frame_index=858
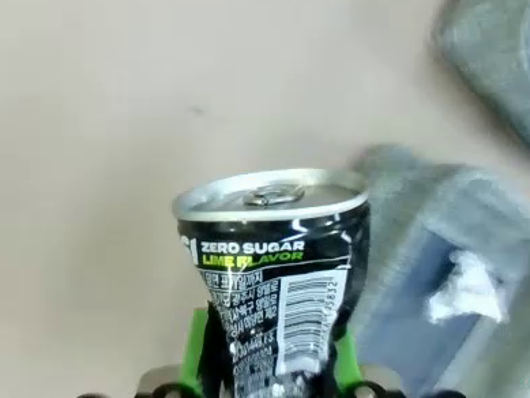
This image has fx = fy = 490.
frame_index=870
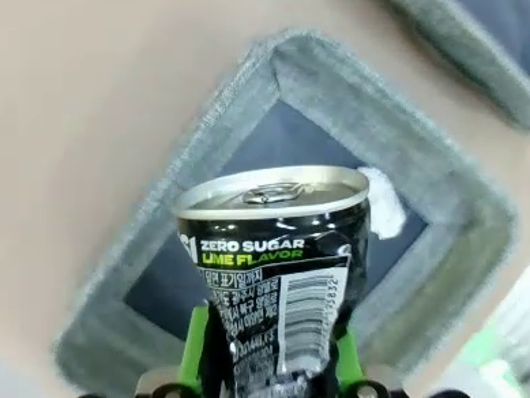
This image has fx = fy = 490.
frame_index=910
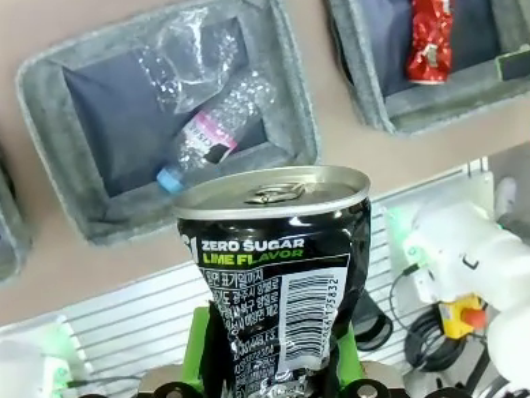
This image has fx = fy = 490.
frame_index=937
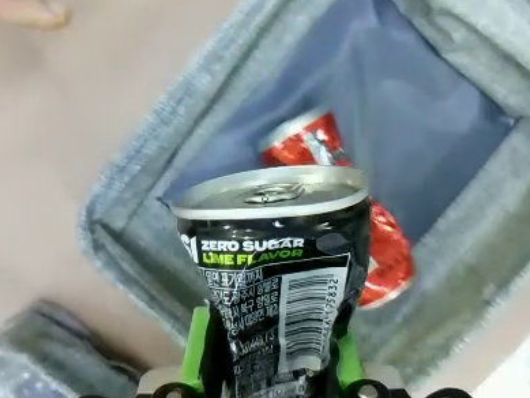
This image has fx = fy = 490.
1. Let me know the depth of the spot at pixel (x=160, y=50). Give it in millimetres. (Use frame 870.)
350 mm
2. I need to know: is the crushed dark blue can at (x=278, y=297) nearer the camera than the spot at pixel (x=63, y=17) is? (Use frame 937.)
yes
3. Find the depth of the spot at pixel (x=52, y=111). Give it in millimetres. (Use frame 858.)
262 mm
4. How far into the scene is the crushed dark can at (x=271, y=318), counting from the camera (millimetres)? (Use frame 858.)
114 mm
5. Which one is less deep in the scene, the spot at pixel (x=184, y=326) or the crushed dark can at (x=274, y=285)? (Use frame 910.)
the crushed dark can at (x=274, y=285)
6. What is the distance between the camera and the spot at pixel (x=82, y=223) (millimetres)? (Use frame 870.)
373 mm
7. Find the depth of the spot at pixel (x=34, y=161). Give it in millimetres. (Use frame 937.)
329 mm
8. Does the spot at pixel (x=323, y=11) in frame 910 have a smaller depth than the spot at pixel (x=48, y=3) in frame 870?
no
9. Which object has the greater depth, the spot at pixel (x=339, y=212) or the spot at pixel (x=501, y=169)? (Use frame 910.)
the spot at pixel (x=501, y=169)
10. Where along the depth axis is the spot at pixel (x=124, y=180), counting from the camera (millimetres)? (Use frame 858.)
288 mm
